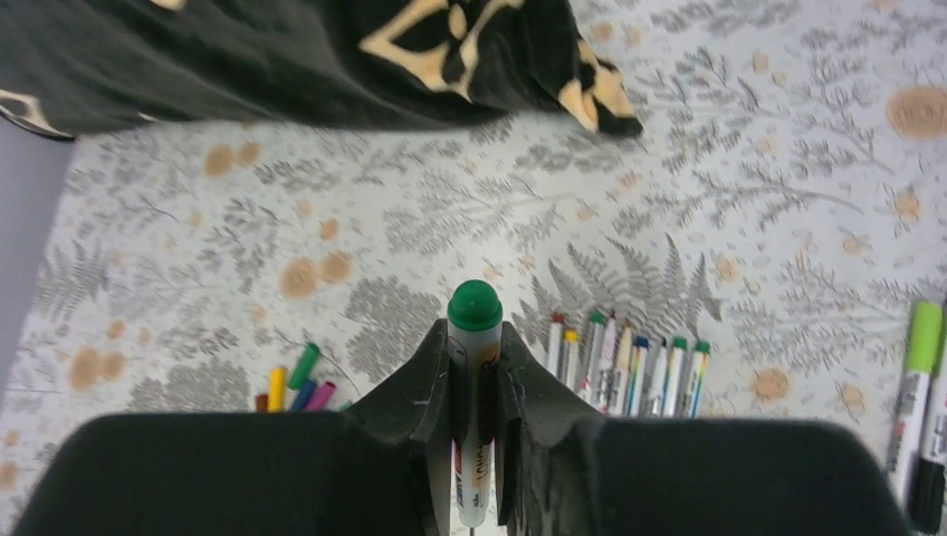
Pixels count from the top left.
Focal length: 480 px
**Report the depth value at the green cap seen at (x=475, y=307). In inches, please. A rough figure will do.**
~5 inches.

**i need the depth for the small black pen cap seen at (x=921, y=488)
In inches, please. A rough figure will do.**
~11 inches.

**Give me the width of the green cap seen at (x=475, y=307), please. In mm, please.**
~13 millimetres.

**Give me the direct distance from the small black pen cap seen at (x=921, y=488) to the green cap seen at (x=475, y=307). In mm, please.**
~316 millimetres.

